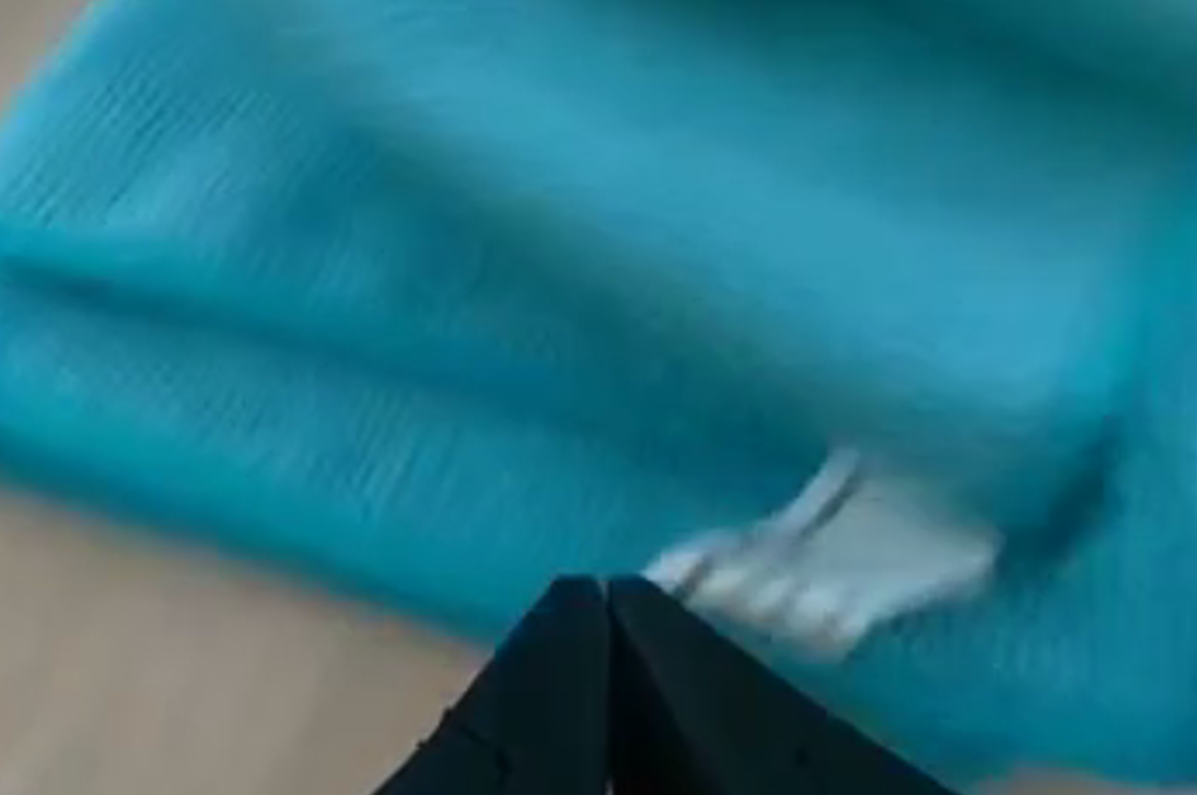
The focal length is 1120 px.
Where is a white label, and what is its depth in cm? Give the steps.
Pixel: (825, 554)
Edge pixels: (787, 502), (867, 635)
Apparent span = √((867 − 787)² + (635 − 502)²) = 155 px
True span ≈ 1.6 cm
Depth = focal length × true span ÷ apparent span = 1120 × 1.6 ÷ 155 = 11.6 cm
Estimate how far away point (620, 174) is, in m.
0.116
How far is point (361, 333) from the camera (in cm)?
12.8
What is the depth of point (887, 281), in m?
0.114
